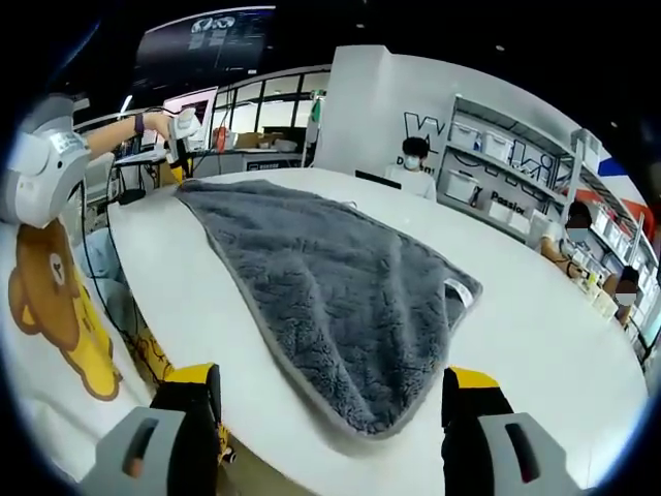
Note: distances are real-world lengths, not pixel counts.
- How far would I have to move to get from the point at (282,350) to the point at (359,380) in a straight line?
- 6.5 cm
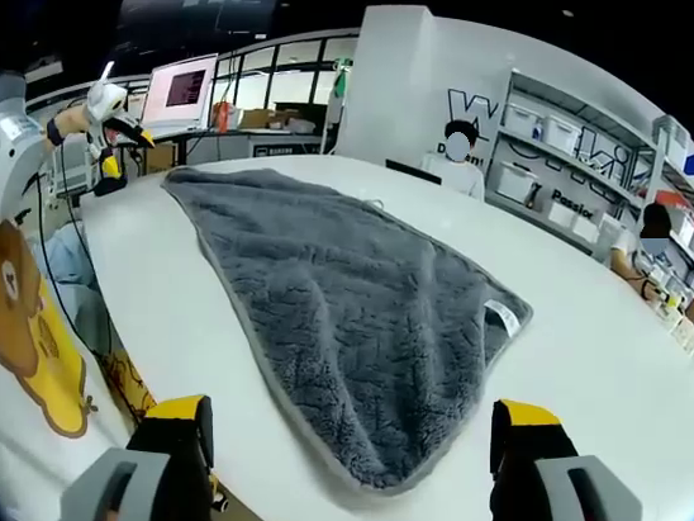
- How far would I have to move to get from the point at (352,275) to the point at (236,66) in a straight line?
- 587.7 cm
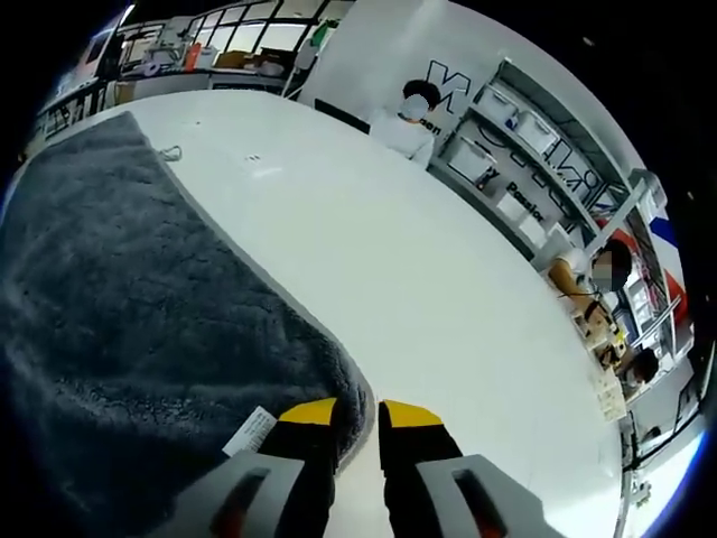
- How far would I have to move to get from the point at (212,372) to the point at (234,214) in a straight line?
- 14.8 cm
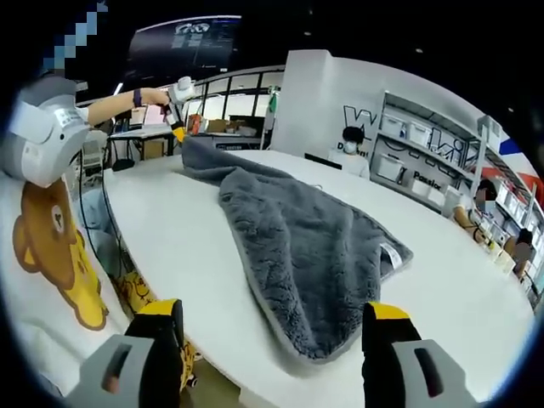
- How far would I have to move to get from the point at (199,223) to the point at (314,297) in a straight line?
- 21.3 cm
